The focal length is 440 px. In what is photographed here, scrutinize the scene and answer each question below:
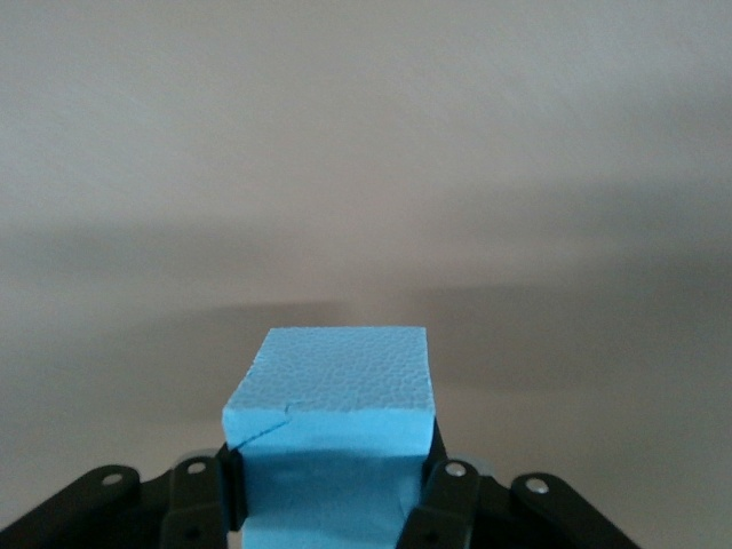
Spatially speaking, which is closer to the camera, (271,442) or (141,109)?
(271,442)

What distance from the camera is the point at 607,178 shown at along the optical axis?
25.4 centimetres

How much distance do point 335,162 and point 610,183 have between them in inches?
6.25

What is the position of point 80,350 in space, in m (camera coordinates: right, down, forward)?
(-0.177, 0.044, 0.269)

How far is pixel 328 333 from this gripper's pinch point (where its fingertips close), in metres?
0.042

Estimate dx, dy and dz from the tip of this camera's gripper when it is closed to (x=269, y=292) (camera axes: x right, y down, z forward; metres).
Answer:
(-0.049, -0.055, 0.100)

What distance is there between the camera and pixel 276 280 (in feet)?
0.863

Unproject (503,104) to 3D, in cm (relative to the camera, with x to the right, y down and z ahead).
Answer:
(7.4, -9.6, 24.2)

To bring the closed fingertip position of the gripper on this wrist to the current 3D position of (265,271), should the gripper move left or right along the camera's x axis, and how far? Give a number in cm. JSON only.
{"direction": "left", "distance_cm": 5.1}

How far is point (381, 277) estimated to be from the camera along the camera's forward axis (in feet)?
0.869

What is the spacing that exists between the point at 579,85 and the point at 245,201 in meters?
0.196

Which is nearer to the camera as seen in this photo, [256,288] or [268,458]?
[268,458]

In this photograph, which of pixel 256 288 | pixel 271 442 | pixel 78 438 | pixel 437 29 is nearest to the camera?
pixel 271 442

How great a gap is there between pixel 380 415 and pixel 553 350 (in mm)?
197

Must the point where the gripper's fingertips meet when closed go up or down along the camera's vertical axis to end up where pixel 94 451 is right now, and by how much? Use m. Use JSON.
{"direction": "down", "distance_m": 0.050}

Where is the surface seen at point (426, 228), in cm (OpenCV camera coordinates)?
(3.3, -3.0, 25.8)

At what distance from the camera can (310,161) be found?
0.247m

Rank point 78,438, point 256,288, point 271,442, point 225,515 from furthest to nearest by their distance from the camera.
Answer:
point 78,438, point 256,288, point 271,442, point 225,515

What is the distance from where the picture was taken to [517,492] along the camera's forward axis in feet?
0.347

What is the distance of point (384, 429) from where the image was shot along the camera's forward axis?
12.0 cm

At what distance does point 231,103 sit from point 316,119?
0.150 ft

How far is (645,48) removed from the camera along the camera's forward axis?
23.8 centimetres

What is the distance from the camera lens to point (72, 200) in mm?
247

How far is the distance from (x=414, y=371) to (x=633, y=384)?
0.219 metres

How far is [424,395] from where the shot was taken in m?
0.126

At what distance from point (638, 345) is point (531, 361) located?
7.0 cm

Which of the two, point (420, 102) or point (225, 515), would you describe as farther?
point (420, 102)
